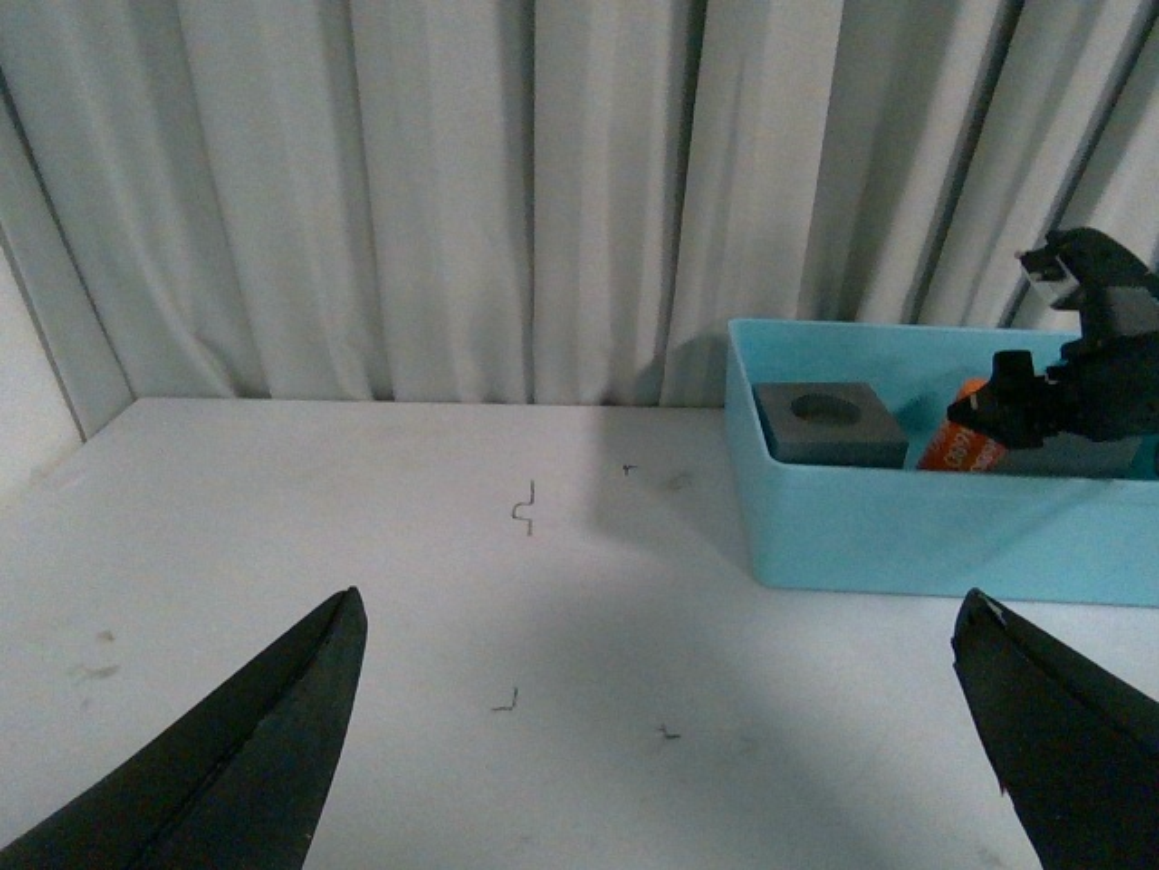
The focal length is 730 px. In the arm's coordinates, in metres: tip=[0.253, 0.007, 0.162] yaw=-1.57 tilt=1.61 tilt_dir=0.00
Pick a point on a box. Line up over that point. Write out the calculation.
Box: pixel (906, 533)
Going straight down, the gripper lands: below the picture
Offset right in the picture ≈ 0.201 m
Offset up in the picture ≈ 0.287 m
Picture right, in the arm's axes = (cos(yaw), sin(yaw)) = (cos(-1.57), sin(-1.57)) = (0.001, -1.000)
Picture up, in the arm's axes = (-sin(yaw), cos(yaw)) = (1.000, 0.001)
Move = offset right × picture right + offset up × picture up = 0.201 × (0.001, -1.000) + 0.287 × (1.000, 0.001) = (0.287, -0.201) m
Target = tip + move = (0.253, 0.007) + (0.287, -0.201) = (0.540, -0.194) m
Distance to move = √(0.287² + (-0.201)²) = 0.350 m
Lined up to begin with (within 0.02 m)? 0.350 ≥ 0.02, so no
